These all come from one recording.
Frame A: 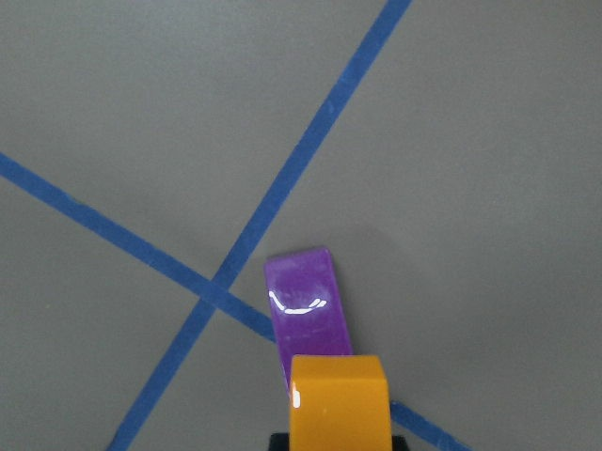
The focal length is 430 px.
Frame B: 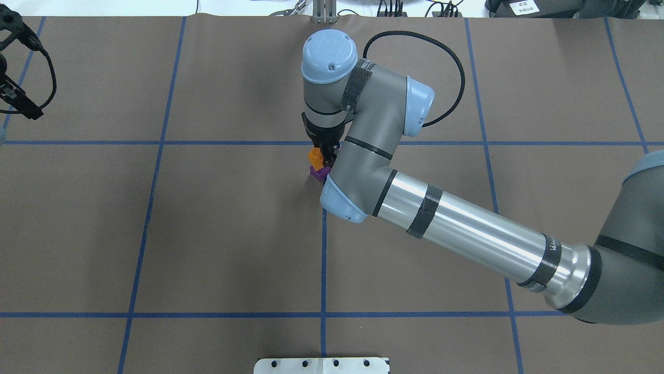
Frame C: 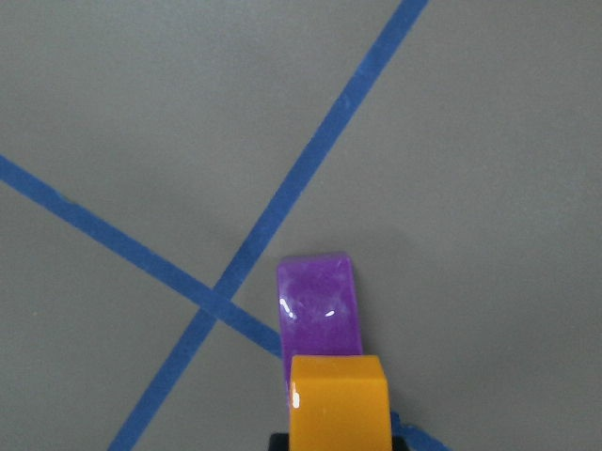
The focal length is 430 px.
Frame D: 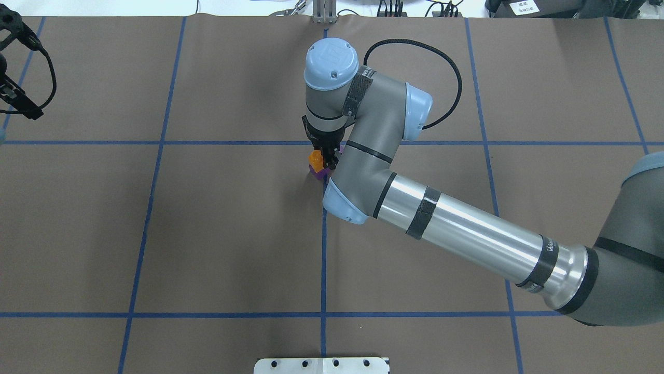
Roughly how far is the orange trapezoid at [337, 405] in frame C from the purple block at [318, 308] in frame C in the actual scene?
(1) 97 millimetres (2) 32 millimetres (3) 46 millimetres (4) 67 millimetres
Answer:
(3)
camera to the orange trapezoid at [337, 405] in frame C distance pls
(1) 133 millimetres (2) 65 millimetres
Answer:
(1)
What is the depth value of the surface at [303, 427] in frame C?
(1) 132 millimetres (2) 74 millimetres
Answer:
(1)
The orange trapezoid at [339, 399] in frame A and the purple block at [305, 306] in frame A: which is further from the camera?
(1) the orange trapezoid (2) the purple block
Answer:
(2)
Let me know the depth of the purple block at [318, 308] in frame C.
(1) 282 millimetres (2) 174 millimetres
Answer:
(2)
